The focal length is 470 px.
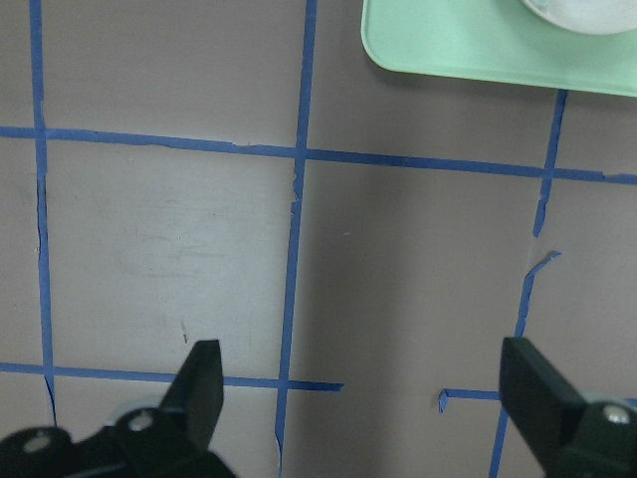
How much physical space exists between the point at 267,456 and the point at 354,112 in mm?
377

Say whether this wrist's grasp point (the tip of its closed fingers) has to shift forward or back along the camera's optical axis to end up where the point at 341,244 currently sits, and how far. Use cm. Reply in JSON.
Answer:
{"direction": "forward", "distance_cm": 29.8}

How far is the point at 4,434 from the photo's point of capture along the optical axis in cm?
49.6

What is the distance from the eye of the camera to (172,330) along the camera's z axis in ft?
1.550

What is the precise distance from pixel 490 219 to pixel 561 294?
11.3 cm

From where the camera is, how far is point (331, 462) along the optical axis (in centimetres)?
51.5

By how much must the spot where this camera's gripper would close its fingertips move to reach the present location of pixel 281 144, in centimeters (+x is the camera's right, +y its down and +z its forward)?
(-5.4, -12.4, 27.5)

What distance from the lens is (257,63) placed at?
0.417m

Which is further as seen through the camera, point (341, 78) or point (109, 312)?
point (109, 312)

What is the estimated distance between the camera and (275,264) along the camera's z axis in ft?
1.509

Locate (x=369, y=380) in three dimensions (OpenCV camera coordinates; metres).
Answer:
(0.046, 0.152, 0.493)

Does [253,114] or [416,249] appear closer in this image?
[253,114]

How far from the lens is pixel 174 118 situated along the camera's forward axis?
16.76 inches

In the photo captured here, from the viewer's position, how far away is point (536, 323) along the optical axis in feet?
1.587

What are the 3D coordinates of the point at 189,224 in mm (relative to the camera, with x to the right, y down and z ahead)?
(-132, -12, 448)

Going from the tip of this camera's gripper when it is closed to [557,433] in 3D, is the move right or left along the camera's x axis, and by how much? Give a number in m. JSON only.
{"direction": "right", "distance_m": 0.042}

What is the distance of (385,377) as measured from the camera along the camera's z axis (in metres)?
0.493

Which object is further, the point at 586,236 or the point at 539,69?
the point at 586,236

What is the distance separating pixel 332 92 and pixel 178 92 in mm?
139

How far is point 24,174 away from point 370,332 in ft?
1.200

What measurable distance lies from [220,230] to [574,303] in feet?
1.205

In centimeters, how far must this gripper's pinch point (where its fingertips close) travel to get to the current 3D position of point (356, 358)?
34.0

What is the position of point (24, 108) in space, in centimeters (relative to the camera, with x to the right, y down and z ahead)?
(-27.4, -11.7, 42.0)

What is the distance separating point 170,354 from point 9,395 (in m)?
0.178

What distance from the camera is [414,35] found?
1.354ft
